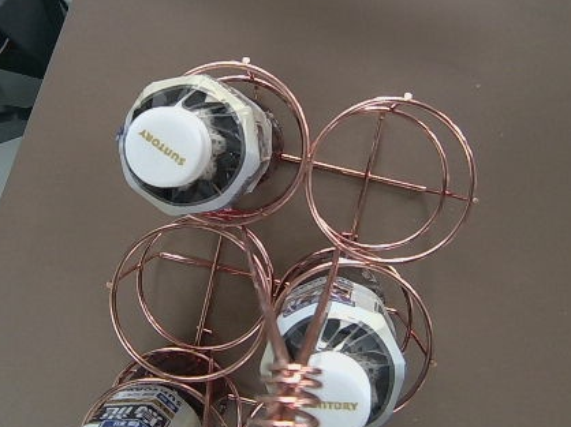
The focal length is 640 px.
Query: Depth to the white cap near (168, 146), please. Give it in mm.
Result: about 233 mm
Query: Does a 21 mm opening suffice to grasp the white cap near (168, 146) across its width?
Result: no
